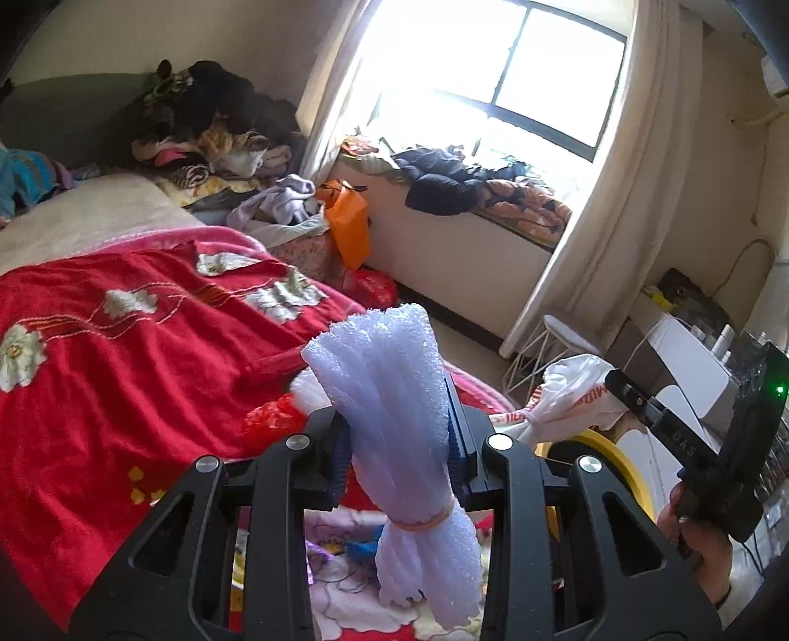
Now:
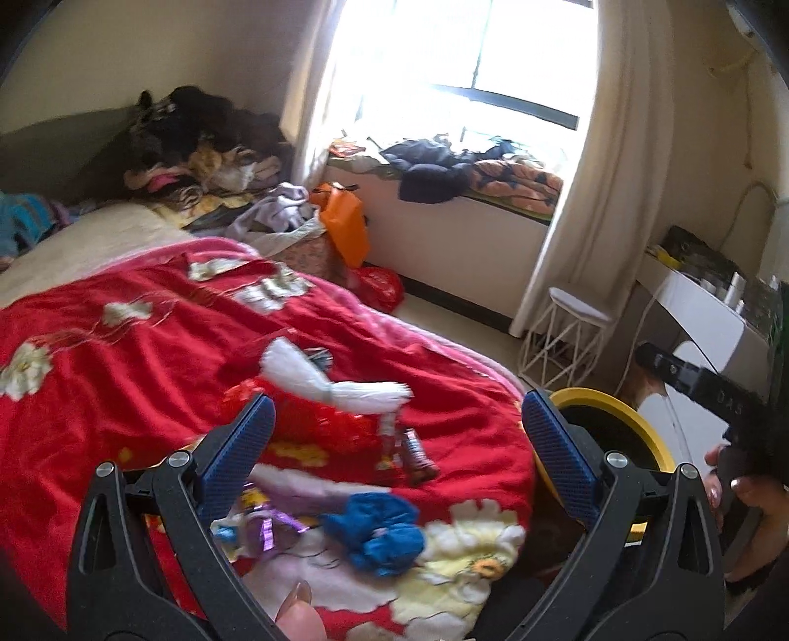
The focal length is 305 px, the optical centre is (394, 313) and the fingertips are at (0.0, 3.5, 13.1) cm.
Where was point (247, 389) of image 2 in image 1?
[274, 414]
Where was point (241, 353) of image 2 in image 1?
[258, 368]
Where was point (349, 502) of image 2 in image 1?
[375, 532]
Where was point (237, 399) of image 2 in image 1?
[265, 425]
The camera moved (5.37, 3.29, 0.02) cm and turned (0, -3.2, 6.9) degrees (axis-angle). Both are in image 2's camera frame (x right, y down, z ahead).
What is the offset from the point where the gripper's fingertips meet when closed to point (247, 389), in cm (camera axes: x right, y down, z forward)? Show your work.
In image 1: (274, 414)
Lens distortion: too large to triangulate
Depth by eye ≈ 25.5 cm
Right of the camera ≈ -13.8 cm
Down from the camera ≈ 7.1 cm
Offset = (right, down, depth) - fingertips = (-13.8, 7.1, 25.5) - (0.0, 3.5, 13.1) = (-13.8, 3.6, 12.4) cm
Between the fingers? no
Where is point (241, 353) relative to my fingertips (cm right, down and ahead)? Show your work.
In image 1: (258, 368)
Lens distortion: too large to triangulate
Depth by eye ≈ 32.2 cm
Right of the camera ≈ -17.9 cm
Down from the camera ≈ 4.6 cm
Offset = (right, down, depth) - fingertips = (-17.9, 4.6, 32.2) - (0.0, 3.5, 13.1) = (-17.9, 1.1, 19.1) cm
Between the fingers? no
